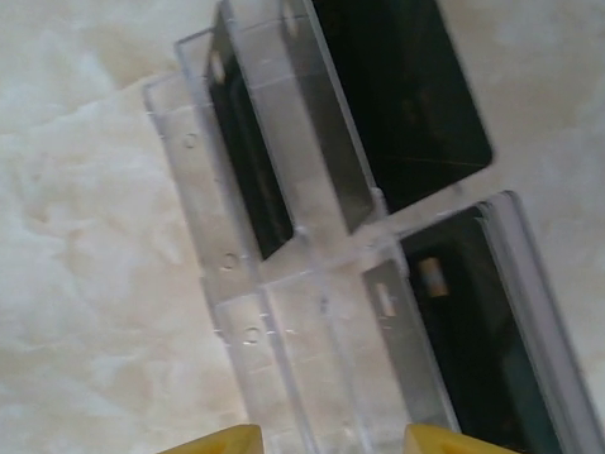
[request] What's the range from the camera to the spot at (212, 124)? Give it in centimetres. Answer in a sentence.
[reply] The spot at (212, 124) is at a depth of 24.8 centimetres.
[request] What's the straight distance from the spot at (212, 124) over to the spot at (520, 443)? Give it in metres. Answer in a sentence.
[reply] The distance separating the spot at (212, 124) and the spot at (520, 443) is roughly 0.194 metres.
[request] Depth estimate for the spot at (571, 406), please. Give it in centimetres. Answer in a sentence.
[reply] The distance from the camera to the spot at (571, 406) is 10.5 centimetres.
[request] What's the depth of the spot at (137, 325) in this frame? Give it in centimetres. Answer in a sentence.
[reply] The spot at (137, 325) has a depth from the camera of 24.0 centimetres.
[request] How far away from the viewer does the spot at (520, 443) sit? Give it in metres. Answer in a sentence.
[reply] From the viewpoint of this photo, the spot at (520, 443) is 0.113 metres away.
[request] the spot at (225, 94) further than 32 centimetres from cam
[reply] No.
